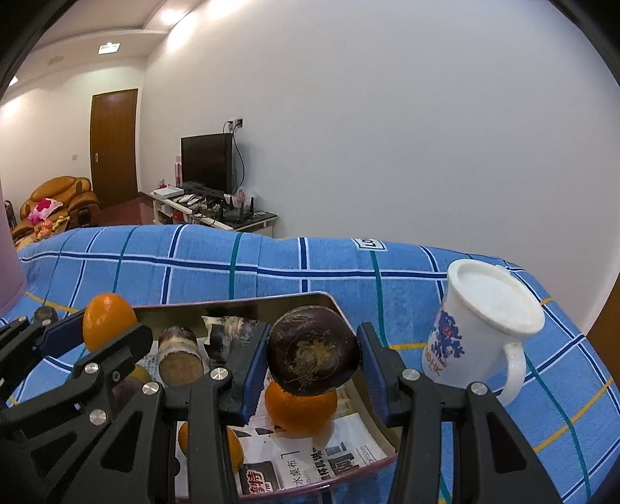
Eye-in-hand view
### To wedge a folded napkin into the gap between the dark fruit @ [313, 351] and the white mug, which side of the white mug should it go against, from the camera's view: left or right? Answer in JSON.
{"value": "left"}

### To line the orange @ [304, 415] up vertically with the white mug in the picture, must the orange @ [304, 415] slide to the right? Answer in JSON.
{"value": "yes"}

